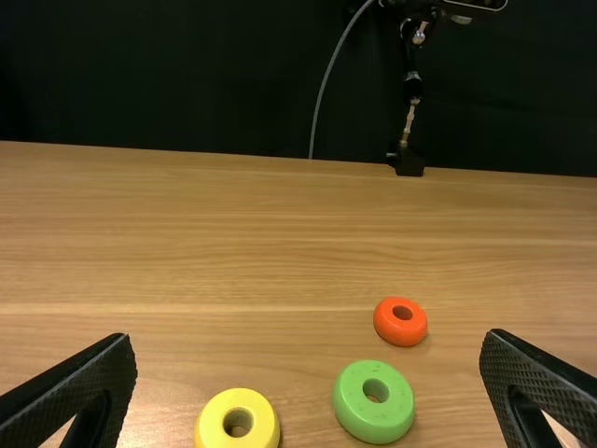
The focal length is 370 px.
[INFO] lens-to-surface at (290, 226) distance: 0.429 m
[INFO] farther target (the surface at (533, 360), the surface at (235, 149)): the surface at (235, 149)
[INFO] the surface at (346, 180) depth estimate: 0.563 m
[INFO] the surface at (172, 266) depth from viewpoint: 0.343 m
